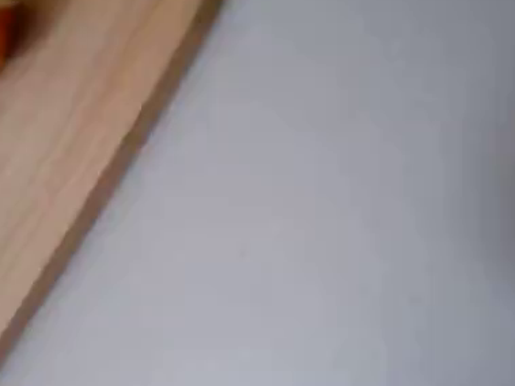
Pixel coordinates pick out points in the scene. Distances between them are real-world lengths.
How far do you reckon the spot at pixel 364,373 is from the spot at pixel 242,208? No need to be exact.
2 inches
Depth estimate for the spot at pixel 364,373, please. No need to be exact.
5 inches
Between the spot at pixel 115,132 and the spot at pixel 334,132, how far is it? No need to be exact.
3 inches
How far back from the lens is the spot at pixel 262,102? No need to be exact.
6 inches
